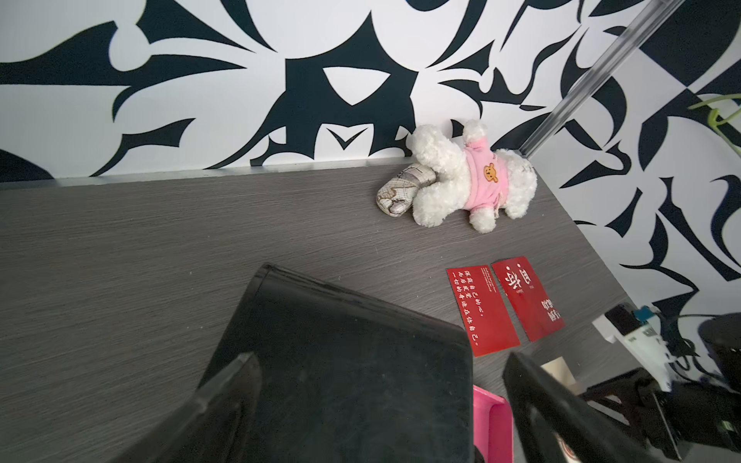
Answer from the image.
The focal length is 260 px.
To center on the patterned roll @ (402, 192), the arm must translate right.
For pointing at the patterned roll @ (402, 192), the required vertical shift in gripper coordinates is down.
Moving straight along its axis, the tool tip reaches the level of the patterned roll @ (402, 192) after 41.7 centimetres.
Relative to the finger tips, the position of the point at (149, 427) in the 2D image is lower.
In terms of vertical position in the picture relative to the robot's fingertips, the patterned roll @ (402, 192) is further up.
